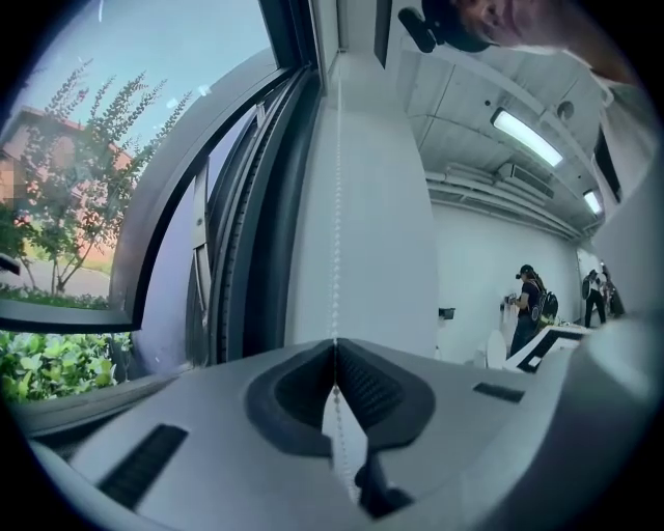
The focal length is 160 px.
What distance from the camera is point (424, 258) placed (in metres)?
0.219

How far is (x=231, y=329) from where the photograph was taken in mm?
149

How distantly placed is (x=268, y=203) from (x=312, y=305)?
16.6 cm

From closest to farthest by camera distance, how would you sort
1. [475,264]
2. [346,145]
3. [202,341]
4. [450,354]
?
1. [202,341]
2. [346,145]
3. [450,354]
4. [475,264]

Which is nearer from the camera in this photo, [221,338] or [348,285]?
[221,338]

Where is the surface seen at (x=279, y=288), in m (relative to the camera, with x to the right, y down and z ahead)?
(-0.071, 0.034, 0.201)

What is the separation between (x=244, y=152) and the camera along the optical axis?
0.775 feet

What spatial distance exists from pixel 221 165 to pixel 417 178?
1.253 feet

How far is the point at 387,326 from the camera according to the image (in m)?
0.205

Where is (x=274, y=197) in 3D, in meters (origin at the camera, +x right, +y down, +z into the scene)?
(-0.088, -0.100, 0.219)

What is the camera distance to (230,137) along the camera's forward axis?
0.251m

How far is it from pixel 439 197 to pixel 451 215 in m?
0.339

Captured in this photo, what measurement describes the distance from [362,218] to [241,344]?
0.246 metres

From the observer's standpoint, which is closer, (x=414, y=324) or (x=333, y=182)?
(x=414, y=324)

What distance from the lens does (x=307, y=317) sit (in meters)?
0.219

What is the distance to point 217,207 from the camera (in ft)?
0.732

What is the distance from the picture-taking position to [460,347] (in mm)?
1510
